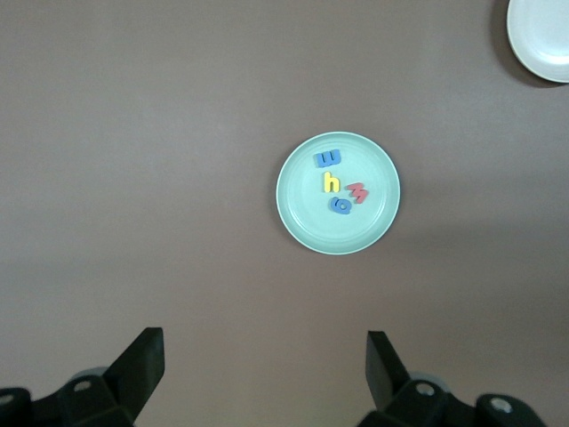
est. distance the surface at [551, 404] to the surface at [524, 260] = 280 millimeters.
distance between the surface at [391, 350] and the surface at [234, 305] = 522 millimeters.
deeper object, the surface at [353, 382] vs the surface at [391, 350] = The surface at [353, 382].
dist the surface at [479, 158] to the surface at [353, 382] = 454 millimeters.
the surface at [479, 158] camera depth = 563 millimeters.
